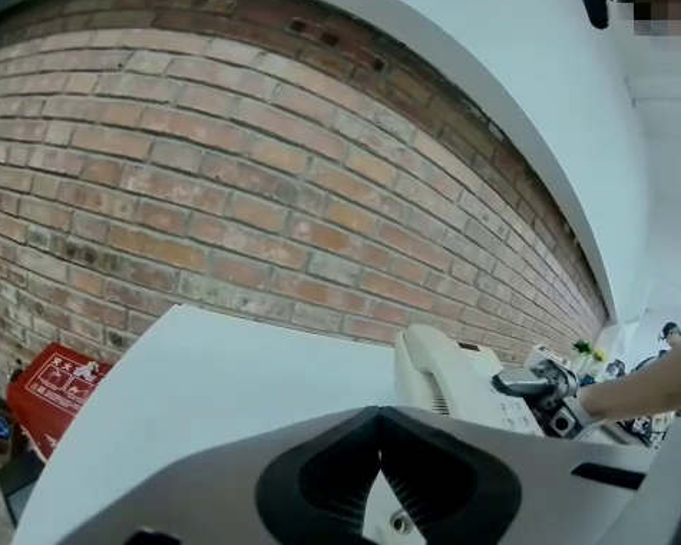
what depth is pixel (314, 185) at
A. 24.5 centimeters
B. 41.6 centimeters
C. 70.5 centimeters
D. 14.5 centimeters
B
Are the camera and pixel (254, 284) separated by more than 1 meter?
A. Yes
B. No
B
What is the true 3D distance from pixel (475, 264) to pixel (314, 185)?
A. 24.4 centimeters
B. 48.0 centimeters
B
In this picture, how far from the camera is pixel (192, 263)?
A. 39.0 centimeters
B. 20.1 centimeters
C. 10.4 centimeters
A
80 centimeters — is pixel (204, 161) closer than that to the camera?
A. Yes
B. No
A
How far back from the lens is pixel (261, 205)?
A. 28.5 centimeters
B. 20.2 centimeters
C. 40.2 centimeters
C
